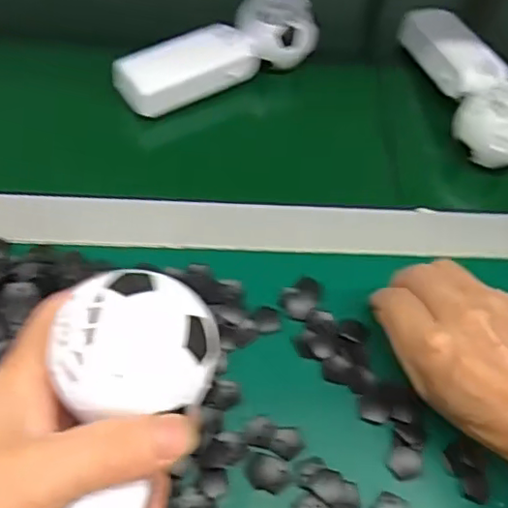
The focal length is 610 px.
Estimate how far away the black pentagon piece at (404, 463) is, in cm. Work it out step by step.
Opposite edges: (386, 463), (422, 463)
True size ≈ 2.0 cm
Size in pixels = 422 − 386 = 36 px
Distance from the camera = focal length × true size ÷ size in pixels = 610 × 2.0 ÷ 36 = 33.9 cm
